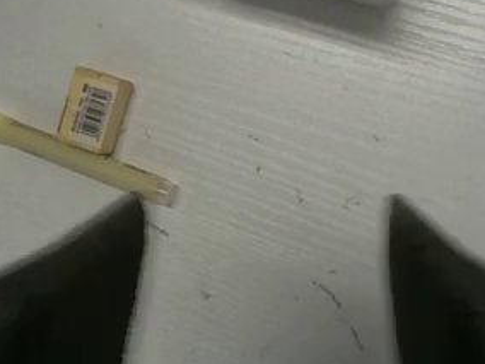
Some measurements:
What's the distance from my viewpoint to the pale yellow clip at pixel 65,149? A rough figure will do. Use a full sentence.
Along the camera's viewing axis, the pale yellow clip at pixel 65,149 is 29 cm out.
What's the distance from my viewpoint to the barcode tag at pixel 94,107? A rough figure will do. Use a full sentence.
Along the camera's viewing axis, the barcode tag at pixel 94,107 is 28 cm out.
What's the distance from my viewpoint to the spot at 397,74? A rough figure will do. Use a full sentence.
Along the camera's viewing axis, the spot at 397,74 is 26 cm out.
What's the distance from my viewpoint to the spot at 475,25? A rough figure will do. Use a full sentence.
Along the camera's viewing axis, the spot at 475,25 is 26 cm out.
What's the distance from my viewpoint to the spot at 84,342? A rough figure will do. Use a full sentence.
Along the camera's viewing axis, the spot at 84,342 is 10 cm out.
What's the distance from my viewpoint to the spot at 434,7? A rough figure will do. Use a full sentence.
Along the camera's viewing axis, the spot at 434,7 is 26 cm out.
